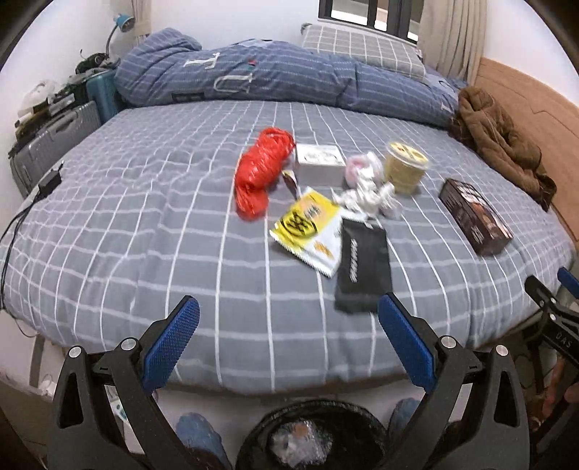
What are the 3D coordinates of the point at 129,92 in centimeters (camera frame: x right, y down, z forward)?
(-71.9, -66.1, 64.9)

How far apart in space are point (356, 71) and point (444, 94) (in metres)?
0.517

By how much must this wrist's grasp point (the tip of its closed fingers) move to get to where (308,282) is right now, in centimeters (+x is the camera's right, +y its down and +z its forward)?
(2.0, 0.8, 7.7)

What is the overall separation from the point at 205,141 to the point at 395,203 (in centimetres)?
39.3

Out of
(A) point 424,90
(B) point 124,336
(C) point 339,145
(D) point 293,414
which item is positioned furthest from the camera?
(A) point 424,90

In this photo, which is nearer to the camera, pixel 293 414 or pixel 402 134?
pixel 293 414

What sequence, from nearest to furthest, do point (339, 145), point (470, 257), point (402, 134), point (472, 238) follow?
point (470, 257), point (472, 238), point (339, 145), point (402, 134)

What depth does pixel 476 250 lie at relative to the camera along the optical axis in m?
0.258

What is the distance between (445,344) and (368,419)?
0.405 metres

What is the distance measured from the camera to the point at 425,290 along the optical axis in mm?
203

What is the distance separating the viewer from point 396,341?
0.282ft

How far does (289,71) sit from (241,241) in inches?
28.84

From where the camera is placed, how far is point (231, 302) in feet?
0.622

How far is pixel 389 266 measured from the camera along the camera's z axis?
0.222 meters

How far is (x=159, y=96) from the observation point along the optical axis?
2.299 feet

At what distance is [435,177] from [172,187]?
0.519 metres

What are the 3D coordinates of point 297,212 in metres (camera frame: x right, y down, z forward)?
(0.011, -0.028, 0.252)

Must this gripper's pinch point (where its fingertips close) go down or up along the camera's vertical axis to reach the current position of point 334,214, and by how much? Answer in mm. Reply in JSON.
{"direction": "up", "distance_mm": 64}

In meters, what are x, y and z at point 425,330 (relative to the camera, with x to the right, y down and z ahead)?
(0.056, 0.038, 0.072)

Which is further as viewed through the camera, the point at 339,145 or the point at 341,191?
the point at 339,145

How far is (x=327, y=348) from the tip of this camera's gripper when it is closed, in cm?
8.8

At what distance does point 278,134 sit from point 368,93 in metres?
0.629

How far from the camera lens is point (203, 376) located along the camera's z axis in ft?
0.561

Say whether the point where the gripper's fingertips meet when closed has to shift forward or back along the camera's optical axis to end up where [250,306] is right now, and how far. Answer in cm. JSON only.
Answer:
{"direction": "forward", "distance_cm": 5.9}

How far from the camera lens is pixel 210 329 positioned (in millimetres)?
176

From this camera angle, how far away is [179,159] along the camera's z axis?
36.4 centimetres
